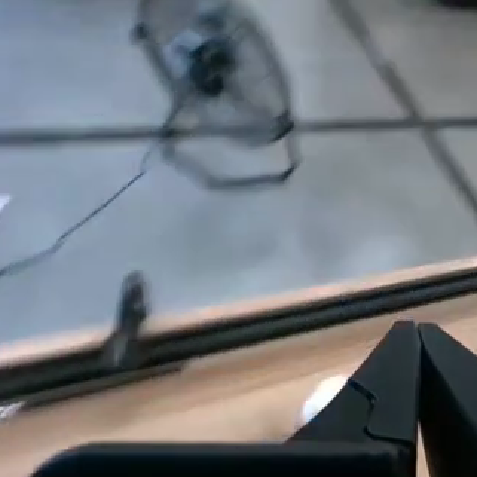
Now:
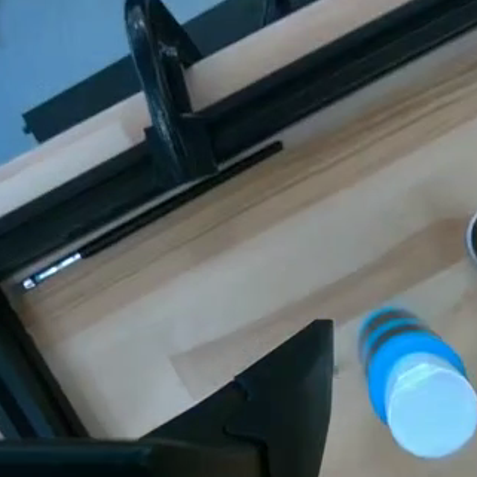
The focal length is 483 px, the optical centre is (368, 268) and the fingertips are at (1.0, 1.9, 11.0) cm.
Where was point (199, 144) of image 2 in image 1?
[134, 352]
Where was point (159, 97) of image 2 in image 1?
[120, 326]
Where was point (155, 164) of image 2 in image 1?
[102, 356]
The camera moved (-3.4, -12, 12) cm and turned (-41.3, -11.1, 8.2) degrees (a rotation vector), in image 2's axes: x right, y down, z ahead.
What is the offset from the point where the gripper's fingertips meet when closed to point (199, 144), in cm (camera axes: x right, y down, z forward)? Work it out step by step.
Match in image 1: (134, 352)
Lens distortion: small
Corrected for the turn = (134, 352) rotated by (41.3, 11.1, -8.2) degrees = (211, 12)
Shift in y = 12 - 144 = -132 px
Pixels from centre = 12 - 268 = -256 px
Depth = (focal length * move down - pixels from centre * move ahead) / shift = (483 * (-12) - (-256) * 12) / (-132) = (-5796 - (-3072)) / (-132) = -2724 / (-132) = 20.6 cm
Right of the camera = (x - centre x) * depth / focal length = (199 - 368) * 20.6 / 483 = -7.2 cm
Down from the camera = (y - centre y) * depth / focal length = (144 - 268) * 20.6 / 483 = -5.3 cm
Offset = (right, down, depth) - fingertips = (-7.2, -5.3, 20.6) - (1.0, 1.9, 11.0) = (-8.2, -7.2, 9.6) cm
Is that point where the fingertips would close? no
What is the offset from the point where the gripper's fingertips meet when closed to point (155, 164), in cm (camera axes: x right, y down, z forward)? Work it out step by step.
Match in image 1: (102, 356)
Lens distortion: small
Corrected for the turn = (102, 356) rotated by (41.3, 11.1, -8.2) degrees = (183, 22)
Shift in y = 22 - 164 = -142 px
Pixels from centre = 22 - 268 = -246 px
Depth = (focal length * move down - pixels from centre * move ahead) / shift = (483 * (-12) - (-246) * 12) / (-142) = (-5796 - (-2952)) / (-142) = -2844 / (-142) = 20.0 cm
Right of the camera: about -9.0 cm
Down from the camera: about -4.4 cm
Offset = (right, down, depth) - fingertips = (-9.0, -4.4, 20.0) - (1.0, 1.9, 11.0) = (-10.0, -6.3, 9.0) cm
Is that point where the fingertips would close? no
